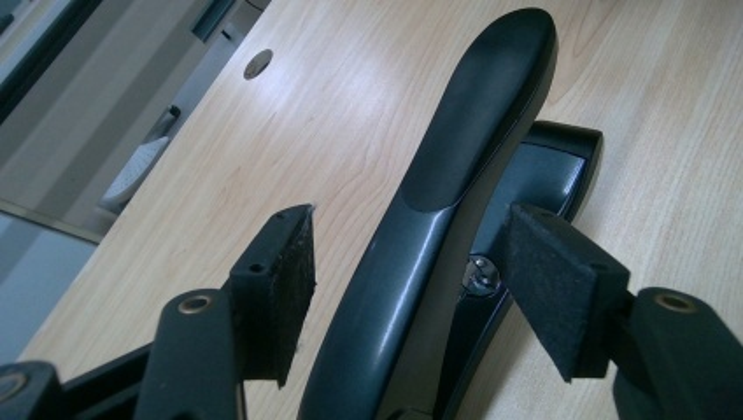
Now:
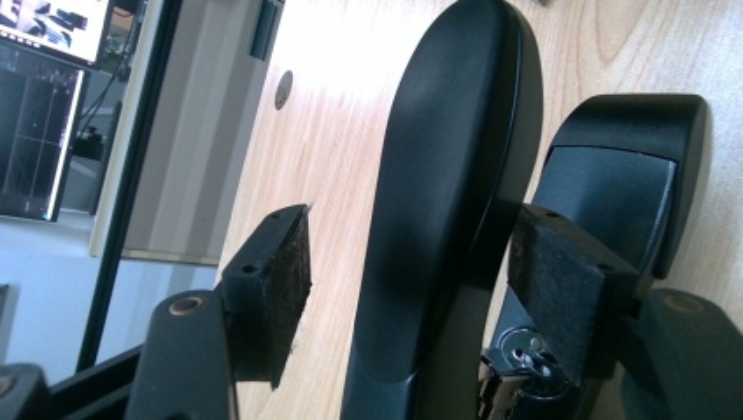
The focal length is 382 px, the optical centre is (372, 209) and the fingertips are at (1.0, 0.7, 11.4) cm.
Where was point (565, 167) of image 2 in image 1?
[518, 156]
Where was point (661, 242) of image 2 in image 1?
[567, 210]
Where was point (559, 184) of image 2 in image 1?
[512, 168]
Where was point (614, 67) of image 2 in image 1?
[555, 107]
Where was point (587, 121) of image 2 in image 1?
[537, 132]
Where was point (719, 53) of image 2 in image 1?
[612, 112]
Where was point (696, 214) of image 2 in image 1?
[587, 198]
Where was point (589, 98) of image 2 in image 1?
[538, 121]
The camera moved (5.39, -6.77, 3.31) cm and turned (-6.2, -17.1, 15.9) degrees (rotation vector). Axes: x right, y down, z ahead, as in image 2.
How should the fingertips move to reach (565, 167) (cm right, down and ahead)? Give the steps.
In image 1: (518, 156)
Lens distortion: small
Without the rotation = (518, 156) rotated by (6.2, 17.1, -15.9) degrees = (643, 35)
Parallax in y = 35 - 167 = -132 px
Pixels from centre = 35 - 209 = -174 px
Depth = (focal length * move down - pixels from centre * move ahead) / parallax = (382 * (-6.77) - (-174) * 3.31) / (-132) = (-2586.14 - (-575.94)) / (-132) = -2010.2 / (-132) = 15.2 cm
Right of the camera = (x - centre x) * depth / focal length = (565 - 372) * 15.2 / 382 = 7.7 cm
Down from the camera = (y - centre y) * depth / focal length = (167 - 209) * 15.2 / 382 = -1.7 cm
Offset = (right, down, depth) - fingertips = (7.7, -1.7, 15.2) - (1.0, 0.7, 11.4) = (6.7, -2.4, 3.8) cm
Between the fingers? no
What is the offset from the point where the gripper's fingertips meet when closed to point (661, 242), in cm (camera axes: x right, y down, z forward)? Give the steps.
In image 1: (567, 210)
Lens distortion: small
Without the rotation = (567, 210) rotated by (6.2, 17.1, -15.9) degrees = (730, 78)
Parallax in y = 78 - 242 = -164 px
Pixels from centre = 78 - 209 = -131 px
Depth = (focal length * move down - pixels from centre * move ahead) / parallax = (382 * (-6.77) - (-131) * 3.31) / (-164) = (-2586.14 - (-433.61)) / (-164) = -2152.53 / (-164) = 13.1 cm
Right of the camera = (x - centre x) * depth / focal length = (661 - 372) * 13.1 / 382 = 9.9 cm
Down from the camera = (y - centre y) * depth / focal length = (242 - 209) * 13.1 / 382 = 1.1 cm
Offset = (right, down, depth) - fingertips = (9.9, 1.1, 13.1) - (1.0, 0.7, 11.4) = (8.9, 0.4, 1.7) cm
Between the fingers? no
